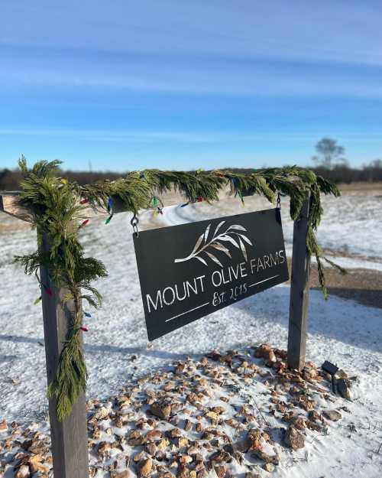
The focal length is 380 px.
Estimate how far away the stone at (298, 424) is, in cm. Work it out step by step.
Opposite edges: (290, 424), (305, 424)
True size ~ 12.4 cm
Apparent size = 305 - 290 = 15 px
Depth = focal length * true size / apparent size = 380 * 12.4 / 15 = 314.1 cm
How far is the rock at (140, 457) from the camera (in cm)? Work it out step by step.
Opposite edges: (133, 460), (147, 453)
True size ~ 10.8 cm
Apparent size = sqrt((147 - 133)**2 + (460 - 453)**2) = 16 px
Depth = focal length * true size / apparent size = 380 * 10.8 / 16 = 256.5 cm
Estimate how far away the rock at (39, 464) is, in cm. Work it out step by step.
Opposite edges: (30, 467), (48, 467)
True size ~ 12.4 cm
Apparent size = 48 - 30 = 18 px
Depth = focal length * true size / apparent size = 380 * 12.4 / 18 = 261.8 cm
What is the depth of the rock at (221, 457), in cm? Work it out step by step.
Opposite edges: (209, 458), (231, 456)
True size ~ 15.2 cm
Apparent size = sqrt((231 - 209)**2 + (458 - 456)**2) = 22 px
Depth = focal length * true size / apparent size = 380 * 15.2 / 22 = 262.5 cm
